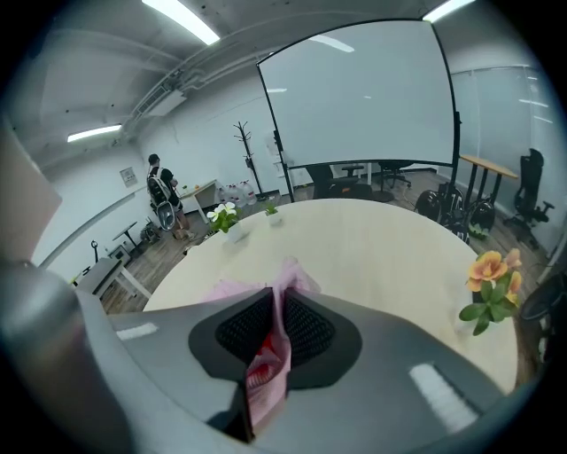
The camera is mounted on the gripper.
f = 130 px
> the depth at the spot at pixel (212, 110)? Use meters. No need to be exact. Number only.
2.28
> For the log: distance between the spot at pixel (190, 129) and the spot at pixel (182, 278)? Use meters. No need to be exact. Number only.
3.79
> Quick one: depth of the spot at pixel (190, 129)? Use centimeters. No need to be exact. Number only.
252
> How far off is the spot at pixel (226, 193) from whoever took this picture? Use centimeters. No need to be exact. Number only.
316
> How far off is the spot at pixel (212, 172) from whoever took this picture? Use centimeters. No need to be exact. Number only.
301
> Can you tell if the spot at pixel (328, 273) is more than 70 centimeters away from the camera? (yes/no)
no
